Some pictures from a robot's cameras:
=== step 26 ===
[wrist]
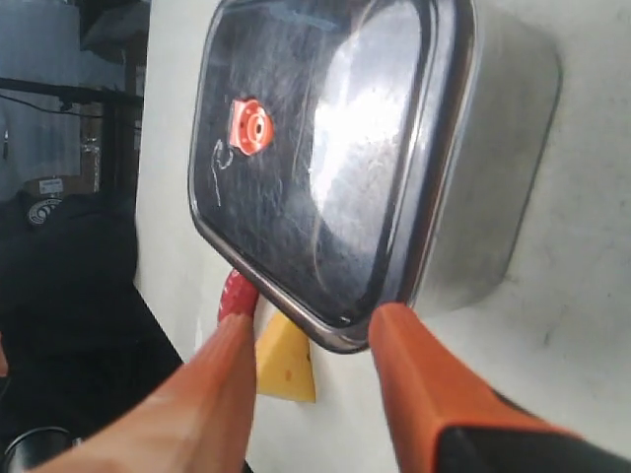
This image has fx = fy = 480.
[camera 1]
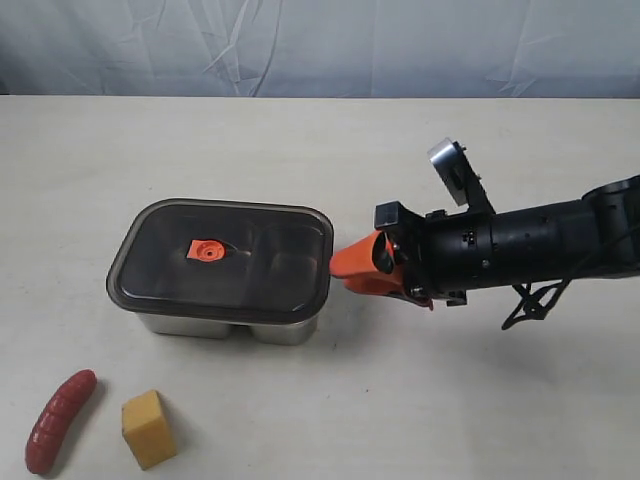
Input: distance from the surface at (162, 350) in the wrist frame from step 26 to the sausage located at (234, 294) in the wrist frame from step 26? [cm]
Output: ~58.4 cm
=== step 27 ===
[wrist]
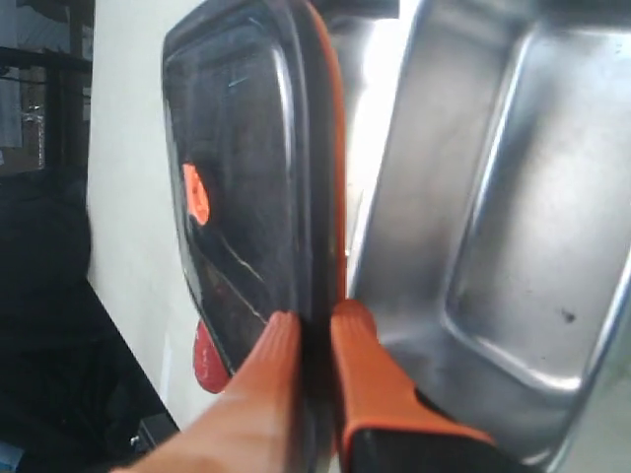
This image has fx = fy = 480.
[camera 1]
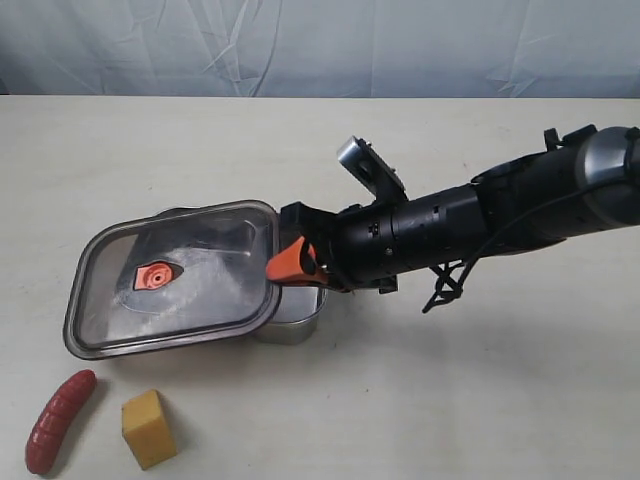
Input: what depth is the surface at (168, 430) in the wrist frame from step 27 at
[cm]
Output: ~44.6 cm
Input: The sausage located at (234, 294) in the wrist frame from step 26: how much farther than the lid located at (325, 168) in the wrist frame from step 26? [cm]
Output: ~21.6 cm
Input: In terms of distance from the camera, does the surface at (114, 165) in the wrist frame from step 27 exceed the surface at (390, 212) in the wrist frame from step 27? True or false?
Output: True
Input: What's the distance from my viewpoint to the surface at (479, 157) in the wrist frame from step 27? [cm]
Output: ~18.9 cm
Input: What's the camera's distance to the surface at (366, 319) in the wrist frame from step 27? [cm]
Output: ~10.3 cm
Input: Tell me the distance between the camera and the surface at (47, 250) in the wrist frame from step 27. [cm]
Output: ~72.4 cm
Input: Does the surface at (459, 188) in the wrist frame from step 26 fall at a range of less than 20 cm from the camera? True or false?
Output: True
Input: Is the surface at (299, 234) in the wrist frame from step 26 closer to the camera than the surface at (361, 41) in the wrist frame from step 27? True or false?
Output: True
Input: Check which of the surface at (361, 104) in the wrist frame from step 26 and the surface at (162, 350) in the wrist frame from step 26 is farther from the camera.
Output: The surface at (162, 350) in the wrist frame from step 26
